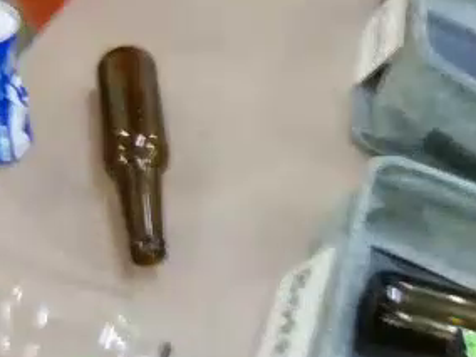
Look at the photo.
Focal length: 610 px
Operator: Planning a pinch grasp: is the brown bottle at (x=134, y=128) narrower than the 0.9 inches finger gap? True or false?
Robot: false
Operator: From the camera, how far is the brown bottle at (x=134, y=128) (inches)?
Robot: 17.7 inches
